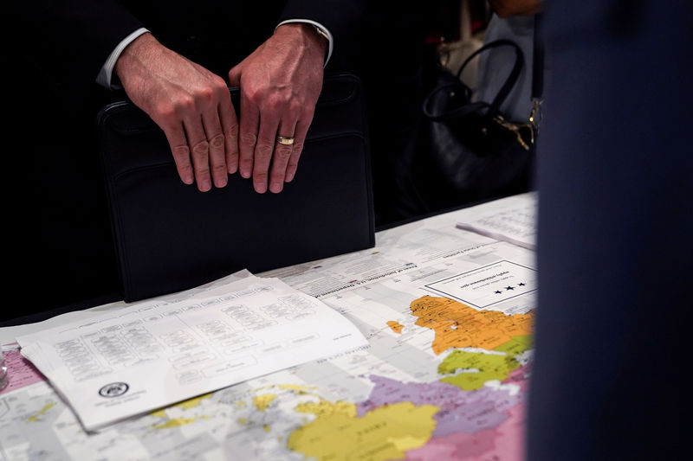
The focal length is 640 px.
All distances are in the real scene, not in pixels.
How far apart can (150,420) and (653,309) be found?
46 centimetres

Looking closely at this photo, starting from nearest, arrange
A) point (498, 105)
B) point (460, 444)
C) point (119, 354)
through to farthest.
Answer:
point (460, 444)
point (119, 354)
point (498, 105)

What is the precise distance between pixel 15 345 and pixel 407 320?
0.48 meters

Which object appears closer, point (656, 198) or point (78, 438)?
point (656, 198)

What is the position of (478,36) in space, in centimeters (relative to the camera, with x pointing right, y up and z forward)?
(36, 52, 172)

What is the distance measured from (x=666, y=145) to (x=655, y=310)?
0.08 metres

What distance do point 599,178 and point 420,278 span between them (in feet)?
1.99

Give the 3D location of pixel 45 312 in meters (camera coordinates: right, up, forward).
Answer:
(-0.42, -0.12, 0.89)

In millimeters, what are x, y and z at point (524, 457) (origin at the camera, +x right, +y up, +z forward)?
(100, -128, 360)

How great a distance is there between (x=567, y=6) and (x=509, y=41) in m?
1.25

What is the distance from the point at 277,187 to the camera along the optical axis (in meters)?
0.94

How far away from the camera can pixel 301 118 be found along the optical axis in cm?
93

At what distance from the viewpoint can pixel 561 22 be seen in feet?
0.99

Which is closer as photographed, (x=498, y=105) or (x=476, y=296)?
(x=476, y=296)

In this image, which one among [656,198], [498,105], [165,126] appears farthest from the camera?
[498,105]

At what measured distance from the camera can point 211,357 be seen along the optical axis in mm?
691

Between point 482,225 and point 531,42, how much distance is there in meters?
0.59

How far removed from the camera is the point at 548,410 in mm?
339

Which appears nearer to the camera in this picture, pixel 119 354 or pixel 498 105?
pixel 119 354

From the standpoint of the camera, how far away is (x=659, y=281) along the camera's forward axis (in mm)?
301

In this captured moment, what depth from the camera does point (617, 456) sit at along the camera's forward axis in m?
0.32

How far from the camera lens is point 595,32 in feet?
0.96

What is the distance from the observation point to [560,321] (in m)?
0.33
